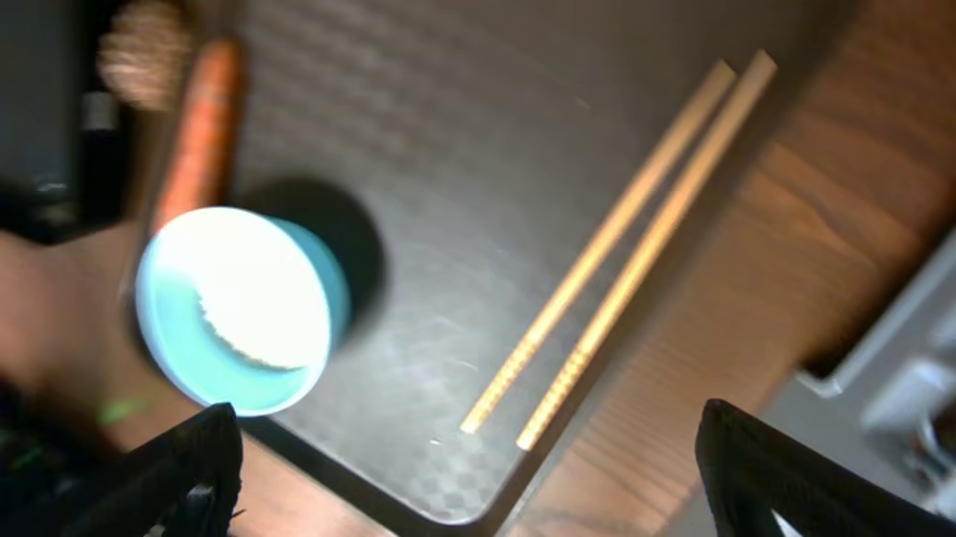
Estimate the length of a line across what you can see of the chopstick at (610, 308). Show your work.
Actual size ≈ 24.3 cm
Edges: (522, 448), (769, 57)
Apparent size = √((769 - 522)² + (448 - 57)²) = 462 px
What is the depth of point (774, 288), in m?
0.244
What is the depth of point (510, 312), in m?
0.279
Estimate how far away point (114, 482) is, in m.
0.064
